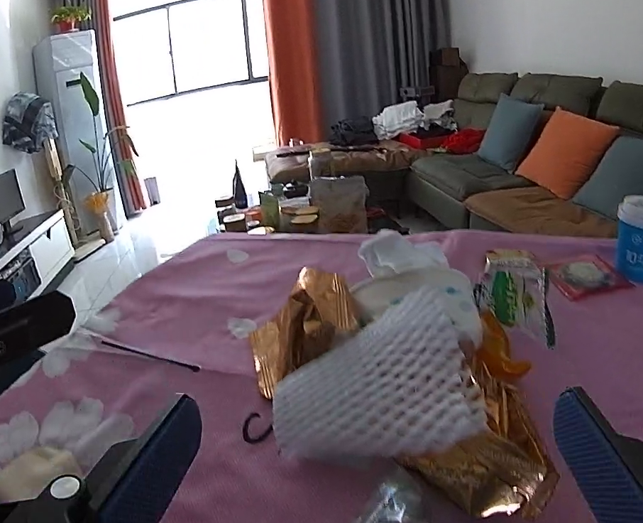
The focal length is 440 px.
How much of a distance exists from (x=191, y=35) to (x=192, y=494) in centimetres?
422.6

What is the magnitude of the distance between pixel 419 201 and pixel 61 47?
2873mm

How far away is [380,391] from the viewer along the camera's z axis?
0.198 meters

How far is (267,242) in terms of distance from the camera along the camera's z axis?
519 mm

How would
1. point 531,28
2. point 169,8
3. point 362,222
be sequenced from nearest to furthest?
1. point 362,222
2. point 531,28
3. point 169,8

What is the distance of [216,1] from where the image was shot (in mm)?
3457

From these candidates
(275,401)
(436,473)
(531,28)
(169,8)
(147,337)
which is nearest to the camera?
(436,473)

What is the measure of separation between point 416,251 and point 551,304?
131 mm

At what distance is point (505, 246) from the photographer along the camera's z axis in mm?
418

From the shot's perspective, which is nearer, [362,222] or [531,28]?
[362,222]

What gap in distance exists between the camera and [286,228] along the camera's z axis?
49.63 inches

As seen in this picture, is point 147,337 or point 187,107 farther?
point 187,107

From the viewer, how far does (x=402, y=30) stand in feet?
10.818

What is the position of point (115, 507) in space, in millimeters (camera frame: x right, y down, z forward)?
(-40, 44, 65)

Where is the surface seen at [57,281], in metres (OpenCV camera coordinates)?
(-1.688, 0.107, 2.403)

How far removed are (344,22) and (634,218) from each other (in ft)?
11.633

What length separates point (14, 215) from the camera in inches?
90.43

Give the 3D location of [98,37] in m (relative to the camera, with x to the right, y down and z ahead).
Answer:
(-1.895, -1.832, 2.909)

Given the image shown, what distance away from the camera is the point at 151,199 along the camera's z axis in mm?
3842

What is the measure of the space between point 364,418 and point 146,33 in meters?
4.356

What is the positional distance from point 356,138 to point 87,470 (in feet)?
9.271

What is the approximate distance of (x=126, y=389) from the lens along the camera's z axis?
11.29 inches
